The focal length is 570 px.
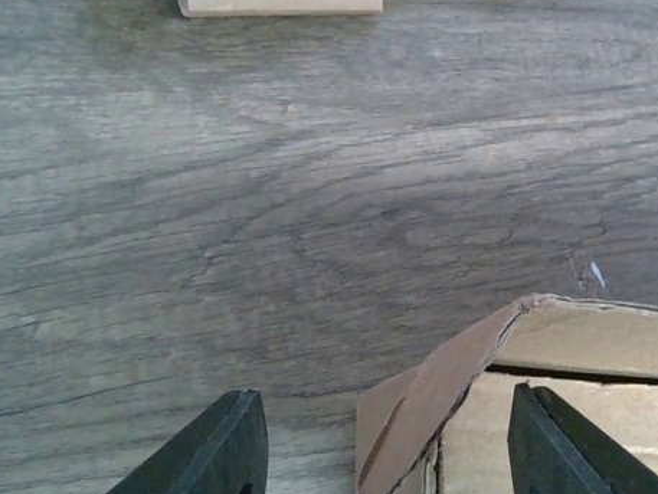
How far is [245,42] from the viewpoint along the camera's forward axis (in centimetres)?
25.1

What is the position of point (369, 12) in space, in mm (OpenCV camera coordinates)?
(18, -108, 253)

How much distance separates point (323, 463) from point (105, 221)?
4.73 inches

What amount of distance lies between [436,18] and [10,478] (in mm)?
252

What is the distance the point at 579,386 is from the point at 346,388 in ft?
0.329

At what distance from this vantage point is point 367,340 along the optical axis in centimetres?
21.7

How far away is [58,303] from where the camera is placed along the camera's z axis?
8.29 inches

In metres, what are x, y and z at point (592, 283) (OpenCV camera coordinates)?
(0.113, 0.016, 0.234)

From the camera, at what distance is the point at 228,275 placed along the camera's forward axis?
21.9 centimetres

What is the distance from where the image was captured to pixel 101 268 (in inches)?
8.50

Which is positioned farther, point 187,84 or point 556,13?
point 556,13

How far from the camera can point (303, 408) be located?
208 mm

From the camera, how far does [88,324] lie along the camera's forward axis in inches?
8.25

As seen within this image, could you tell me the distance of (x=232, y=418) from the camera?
0.084m

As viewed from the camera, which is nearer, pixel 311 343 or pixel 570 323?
pixel 570 323

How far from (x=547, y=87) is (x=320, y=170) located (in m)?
0.122

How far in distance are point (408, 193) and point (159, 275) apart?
10.4cm

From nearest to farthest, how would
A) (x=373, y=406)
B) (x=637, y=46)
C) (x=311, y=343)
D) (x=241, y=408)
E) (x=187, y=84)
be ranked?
(x=241, y=408) → (x=373, y=406) → (x=311, y=343) → (x=187, y=84) → (x=637, y=46)

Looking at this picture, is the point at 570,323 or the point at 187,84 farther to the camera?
the point at 187,84

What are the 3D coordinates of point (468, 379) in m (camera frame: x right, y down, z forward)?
(0.022, 0.021, 0.088)

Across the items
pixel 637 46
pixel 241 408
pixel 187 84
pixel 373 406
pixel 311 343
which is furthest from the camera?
pixel 637 46

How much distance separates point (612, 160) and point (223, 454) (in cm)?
23.9

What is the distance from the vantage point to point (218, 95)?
0.242m
